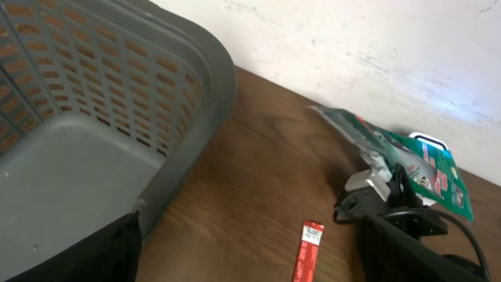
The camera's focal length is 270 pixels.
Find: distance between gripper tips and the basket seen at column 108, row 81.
roughly 31.2 centimetres
